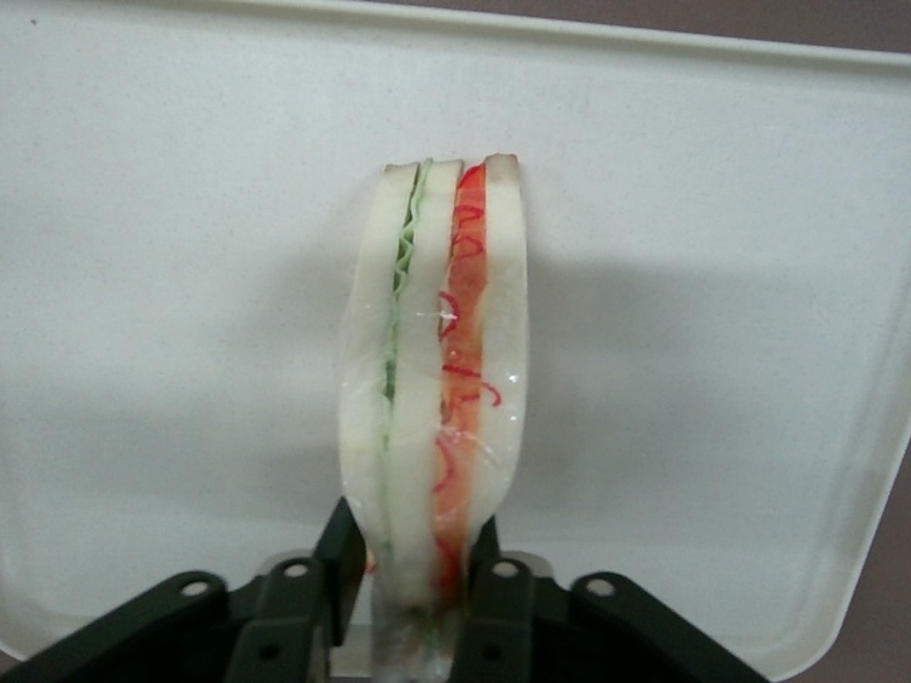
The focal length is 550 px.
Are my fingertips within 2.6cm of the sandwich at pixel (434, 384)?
No
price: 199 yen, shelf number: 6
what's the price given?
the price is 199 yen.
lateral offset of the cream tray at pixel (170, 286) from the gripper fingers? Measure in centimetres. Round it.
That's 9cm to the left.
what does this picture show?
a black gripper is holding a plastic-wrapped sandwich over a pale, empty-looking tray.
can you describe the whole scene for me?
a wrapped white-bread sandwich with green and orange-red layers is held between two black gripper fingers. behind it is a large off-white tray with a raised rim, resting on a brownish surface.
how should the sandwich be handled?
grip it gently so the soft bread and filling don't get squashed.
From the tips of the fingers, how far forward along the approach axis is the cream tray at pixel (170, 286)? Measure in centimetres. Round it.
5cm ahead.
